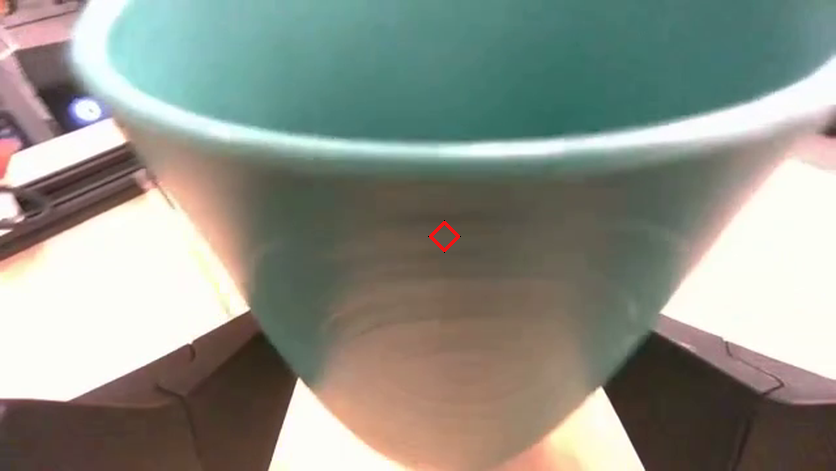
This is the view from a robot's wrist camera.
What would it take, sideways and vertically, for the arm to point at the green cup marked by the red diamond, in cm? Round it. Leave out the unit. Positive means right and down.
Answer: [-1, -4]
